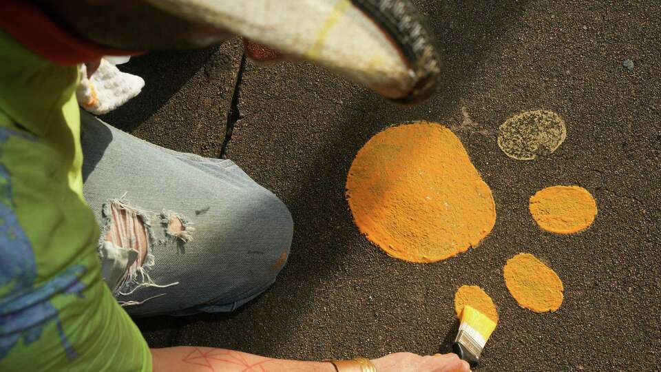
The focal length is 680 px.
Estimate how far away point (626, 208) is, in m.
1.051
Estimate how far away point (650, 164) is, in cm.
105.3
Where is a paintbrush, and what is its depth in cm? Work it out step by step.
Pixel: (472, 335)
Edges: (466, 361), (477, 311)
Span in pixels = sqrt((477 - 466)**2 + (361 - 311)**2) = 51 px
Physical span ~ 7.8 cm
Depth = focal length * physical span / span in pixels = 680 * 7.8 / 51 = 104.0 cm
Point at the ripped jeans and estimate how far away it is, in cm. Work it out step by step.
Pixel: (180, 226)
Edges: (85, 164), (273, 282)
Span in pixels = sqrt((273 - 85)**2 + (282 - 164)**2) = 222 px
Physical span ~ 30.6 cm
Depth = focal length * physical span / span in pixels = 680 * 30.6 / 222 = 93.7 cm
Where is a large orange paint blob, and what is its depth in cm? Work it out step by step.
Pixel: (419, 193)
Edges: (359, 151), (481, 239)
Span in pixels = sqrt((481 - 359)**2 + (239 - 151)**2) = 150 px
Physical span ~ 24.0 cm
Depth = focal length * physical span / span in pixels = 680 * 24.0 / 150 = 108.8 cm
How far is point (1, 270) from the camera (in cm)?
60.8
